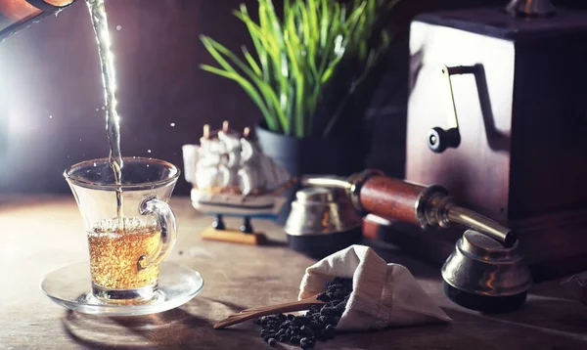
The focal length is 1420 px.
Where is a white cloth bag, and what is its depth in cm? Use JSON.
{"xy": [373, 290], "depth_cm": 99.5}
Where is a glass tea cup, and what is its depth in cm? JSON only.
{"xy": [128, 230], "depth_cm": 101.0}
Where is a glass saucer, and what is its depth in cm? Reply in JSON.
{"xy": [86, 303], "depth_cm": 100.8}
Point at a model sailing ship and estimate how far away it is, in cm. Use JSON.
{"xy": [234, 177], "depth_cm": 116.1}
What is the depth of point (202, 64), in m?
1.307
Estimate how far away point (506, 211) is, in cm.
108.0
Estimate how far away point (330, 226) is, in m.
1.128
